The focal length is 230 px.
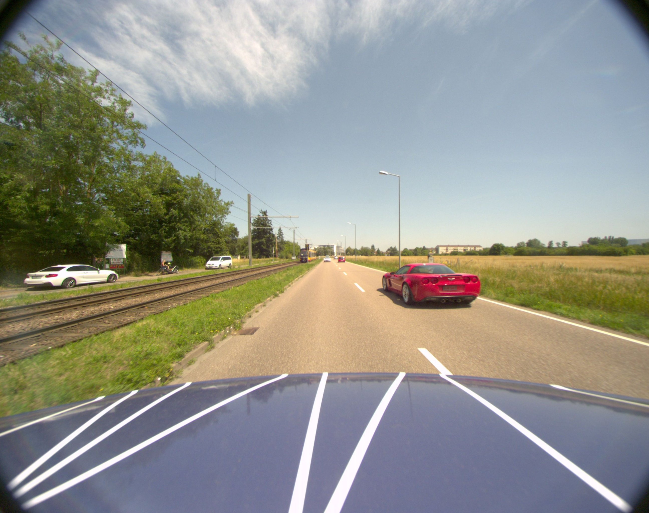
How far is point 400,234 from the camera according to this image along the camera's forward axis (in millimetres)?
19534

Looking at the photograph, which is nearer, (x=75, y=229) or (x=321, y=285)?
(x=321, y=285)

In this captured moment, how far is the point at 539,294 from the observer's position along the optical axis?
23.9 ft

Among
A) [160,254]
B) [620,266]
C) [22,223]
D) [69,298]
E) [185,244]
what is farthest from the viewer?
[185,244]

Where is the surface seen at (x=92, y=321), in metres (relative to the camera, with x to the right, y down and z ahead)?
(-6.32, 1.69, 6.17)

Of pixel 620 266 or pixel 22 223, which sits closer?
pixel 22 223

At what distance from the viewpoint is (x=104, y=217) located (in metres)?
15.4

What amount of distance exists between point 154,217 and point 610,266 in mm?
40770

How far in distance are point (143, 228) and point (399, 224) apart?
2440 centimetres

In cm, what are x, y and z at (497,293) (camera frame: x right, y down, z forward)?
(360, 72, 478)

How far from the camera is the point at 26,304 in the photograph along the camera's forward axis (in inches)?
326

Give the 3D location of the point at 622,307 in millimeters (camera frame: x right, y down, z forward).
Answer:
(6911, 1119, 5315)

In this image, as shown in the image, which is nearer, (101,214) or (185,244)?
(101,214)

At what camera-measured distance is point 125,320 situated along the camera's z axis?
6829 millimetres

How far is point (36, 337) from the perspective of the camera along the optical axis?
498cm

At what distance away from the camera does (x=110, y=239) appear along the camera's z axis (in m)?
19.2

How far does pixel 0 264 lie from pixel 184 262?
16.5m

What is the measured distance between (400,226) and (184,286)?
54.1ft

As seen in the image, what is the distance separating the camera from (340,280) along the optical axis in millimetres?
14903

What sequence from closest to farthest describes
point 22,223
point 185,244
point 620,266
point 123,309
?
point 123,309
point 22,223
point 620,266
point 185,244

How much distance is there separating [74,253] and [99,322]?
58.5 feet

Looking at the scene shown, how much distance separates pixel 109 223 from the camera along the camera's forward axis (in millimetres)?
15452

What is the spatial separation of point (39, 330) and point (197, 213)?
2506 centimetres
